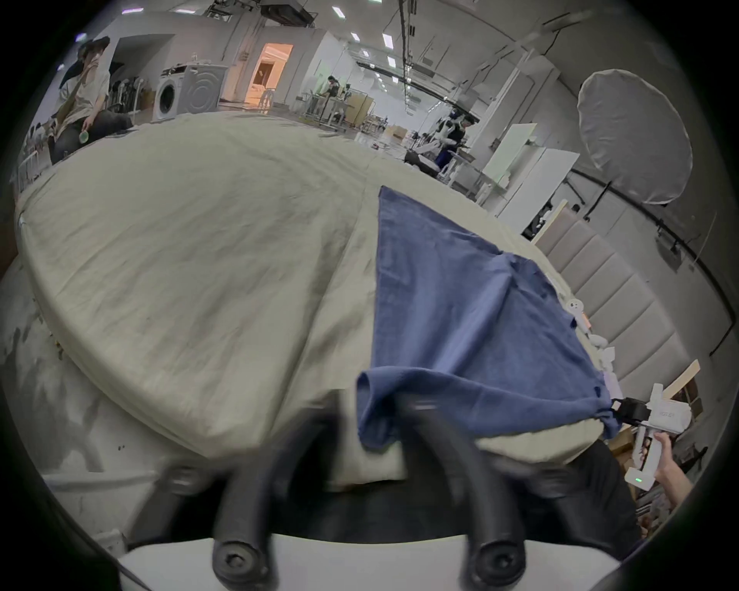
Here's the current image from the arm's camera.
**Question:** what's the real distance point (318,220) to point (500,193)
Measure in feet. A rough figure will do. Tell me briefly.
**Answer:** That's roughly 14ft.

**Question:** Is the distance from the camera to point (318,220) smaller than the distance from the camera to point (500,193)? (yes/no)
**Answer:** Yes

**Question:** Who is nearer to the camera, point (499,152) or point (527,147)? Tell me briefly.
**Answer:** The closer one is point (527,147).

**Question:** Please estimate how far point (332,291) lies from point (527,147). Measure in feet. A rough figure will do. Tell me briefly.
**Answer:** Estimated: 15ft.

